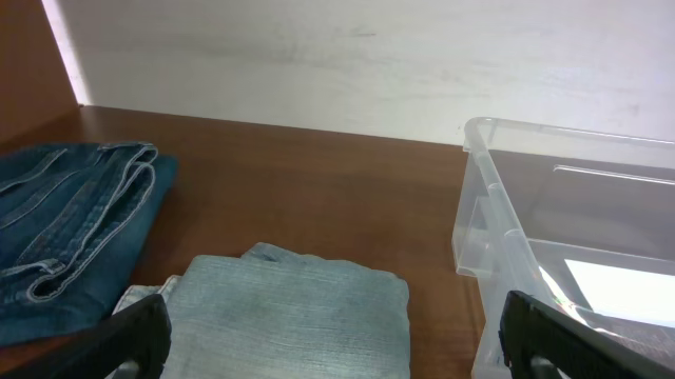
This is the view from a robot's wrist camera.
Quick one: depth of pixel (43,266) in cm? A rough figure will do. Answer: About 24 cm.
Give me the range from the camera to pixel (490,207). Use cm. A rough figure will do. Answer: About 23 cm.
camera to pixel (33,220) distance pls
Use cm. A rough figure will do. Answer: About 29 cm.
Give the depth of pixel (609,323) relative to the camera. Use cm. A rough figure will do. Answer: About 30 cm.
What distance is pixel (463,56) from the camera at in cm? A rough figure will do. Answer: About 54 cm.
